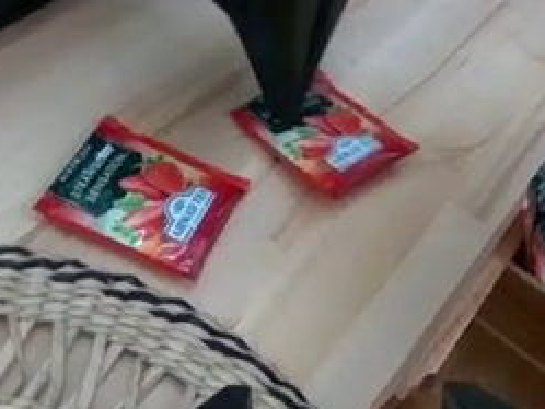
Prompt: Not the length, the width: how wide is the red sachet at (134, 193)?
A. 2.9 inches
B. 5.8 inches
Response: A

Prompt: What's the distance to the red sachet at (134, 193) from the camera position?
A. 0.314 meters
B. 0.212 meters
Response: A

